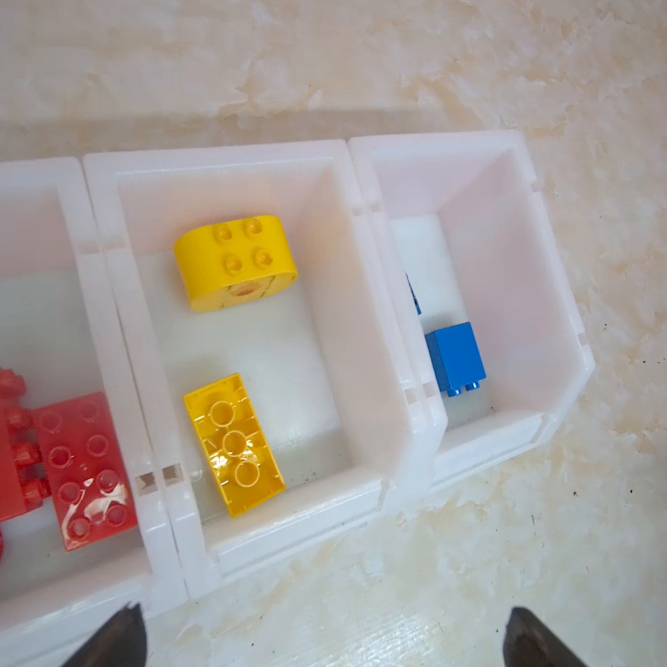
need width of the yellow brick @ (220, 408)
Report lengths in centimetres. 3.2 centimetres.
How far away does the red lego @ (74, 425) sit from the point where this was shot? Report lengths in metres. 0.213 metres.
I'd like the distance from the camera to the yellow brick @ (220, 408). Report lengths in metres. 0.237 metres.
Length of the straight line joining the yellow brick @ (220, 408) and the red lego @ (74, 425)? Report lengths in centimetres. 6.9 centimetres.
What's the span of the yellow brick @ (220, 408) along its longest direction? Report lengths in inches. 2.5 inches.
